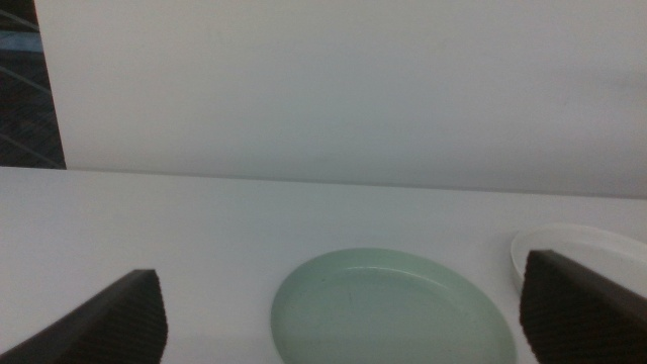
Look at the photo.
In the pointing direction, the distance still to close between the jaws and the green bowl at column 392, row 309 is 21 centimeters.
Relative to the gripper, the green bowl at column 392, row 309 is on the right.
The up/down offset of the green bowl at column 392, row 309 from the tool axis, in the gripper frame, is 17 centimeters down.
